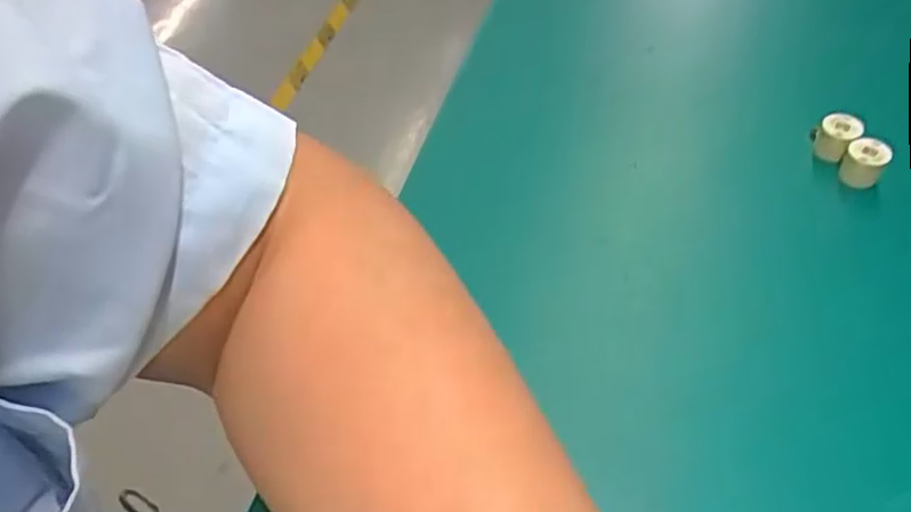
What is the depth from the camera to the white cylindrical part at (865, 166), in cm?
40.4
